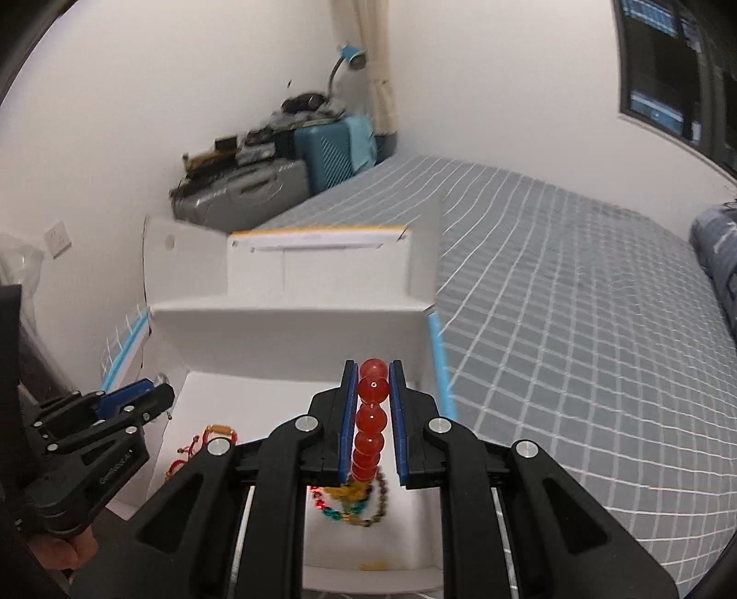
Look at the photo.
How far from the camera would you say the spot at pixel (433, 305) is in inches? A rough figure will do. -> roughly 10 inches
How much extra depth does the spot at pixel (318, 256) have over the spot at pixel (214, 378) in inches? A rough figure will do. -> roughly 6 inches
How far does the spot at pixel (316, 533) lie from the point of view of this shot in inches? A rough figure will do. -> roughly 8 inches
Find the distance between the spot at pixel (303, 78) and the camera. I need it in inches. A rough figure will do. -> roughly 37 inches
What's the depth of the spot at pixel (342, 402) in this frame in inches? A rough figure will do. -> roughly 3 inches
